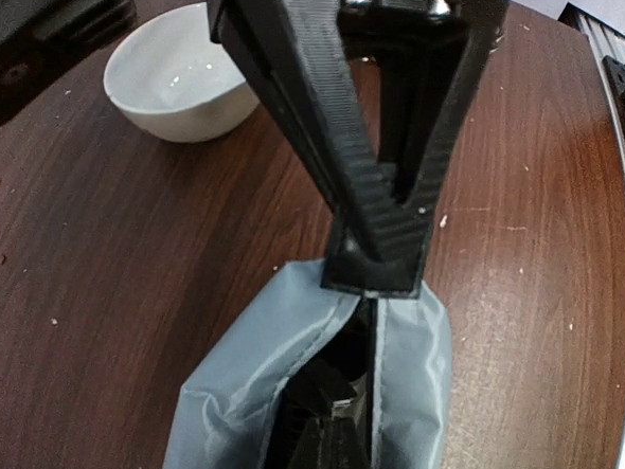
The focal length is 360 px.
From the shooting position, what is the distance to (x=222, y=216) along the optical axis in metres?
0.23

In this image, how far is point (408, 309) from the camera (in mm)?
101

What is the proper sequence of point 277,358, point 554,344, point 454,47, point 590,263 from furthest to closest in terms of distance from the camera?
point 590,263, point 554,344, point 277,358, point 454,47

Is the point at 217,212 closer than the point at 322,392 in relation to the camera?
No

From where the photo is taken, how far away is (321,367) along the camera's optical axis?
102 millimetres

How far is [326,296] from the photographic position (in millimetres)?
102

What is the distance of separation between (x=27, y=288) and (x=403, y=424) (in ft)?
0.87

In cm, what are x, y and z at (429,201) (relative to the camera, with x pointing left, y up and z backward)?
(-3.1, 0.9, -9.0)

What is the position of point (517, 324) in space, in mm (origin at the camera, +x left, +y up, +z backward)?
(-130, -56, -196)

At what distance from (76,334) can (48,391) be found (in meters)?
0.05

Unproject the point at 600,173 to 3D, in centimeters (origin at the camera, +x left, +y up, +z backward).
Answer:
(-25.6, 5.8, -24.4)

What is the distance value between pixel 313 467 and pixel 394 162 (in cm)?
7.9

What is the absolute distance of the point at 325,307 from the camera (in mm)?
101

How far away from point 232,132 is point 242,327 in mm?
182

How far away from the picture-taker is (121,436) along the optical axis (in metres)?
0.17

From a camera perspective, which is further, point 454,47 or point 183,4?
point 183,4

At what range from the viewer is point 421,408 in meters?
0.09

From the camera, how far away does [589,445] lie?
0.528 ft

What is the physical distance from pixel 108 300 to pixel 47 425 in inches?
3.95

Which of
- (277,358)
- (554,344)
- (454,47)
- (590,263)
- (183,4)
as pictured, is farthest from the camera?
(183,4)

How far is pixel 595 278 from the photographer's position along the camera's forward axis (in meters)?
0.21

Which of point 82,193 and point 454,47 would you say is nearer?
point 454,47

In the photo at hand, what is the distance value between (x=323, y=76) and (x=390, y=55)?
0.149 ft
